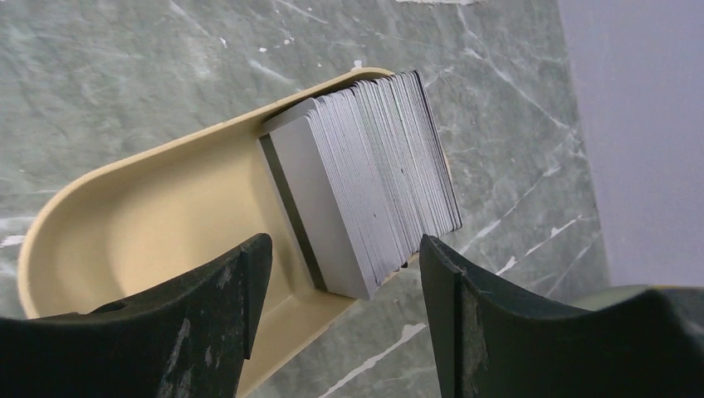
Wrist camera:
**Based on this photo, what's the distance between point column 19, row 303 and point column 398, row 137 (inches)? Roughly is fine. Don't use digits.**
seven inches

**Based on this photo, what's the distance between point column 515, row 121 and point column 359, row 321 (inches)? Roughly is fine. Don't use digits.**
nine inches

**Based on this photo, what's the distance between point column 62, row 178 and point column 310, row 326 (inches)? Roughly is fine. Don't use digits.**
five inches

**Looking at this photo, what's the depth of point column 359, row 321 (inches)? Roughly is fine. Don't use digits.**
nine inches

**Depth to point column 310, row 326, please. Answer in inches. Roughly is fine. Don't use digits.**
seven inches

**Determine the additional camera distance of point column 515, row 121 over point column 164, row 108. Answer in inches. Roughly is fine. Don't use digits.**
six inches

